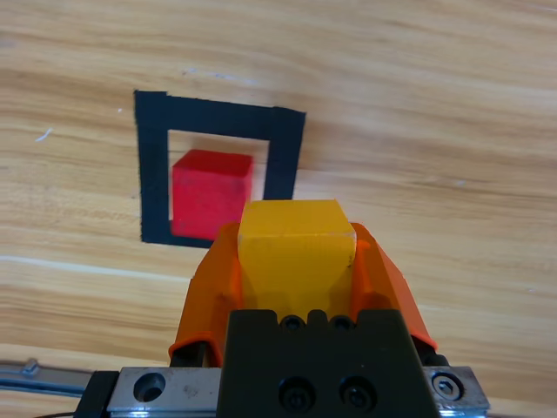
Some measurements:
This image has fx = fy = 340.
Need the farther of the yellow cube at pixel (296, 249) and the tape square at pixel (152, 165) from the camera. The tape square.
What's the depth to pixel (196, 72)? 194 millimeters.
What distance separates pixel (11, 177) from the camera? 225 millimeters.
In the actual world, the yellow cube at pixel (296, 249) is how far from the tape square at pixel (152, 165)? 142 millimeters.
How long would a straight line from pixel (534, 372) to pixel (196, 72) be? 354 millimeters.
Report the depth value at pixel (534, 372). 288 millimeters.
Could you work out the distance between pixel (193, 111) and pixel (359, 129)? 100 millimeters.
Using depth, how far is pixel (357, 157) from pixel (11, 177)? 227 millimeters.
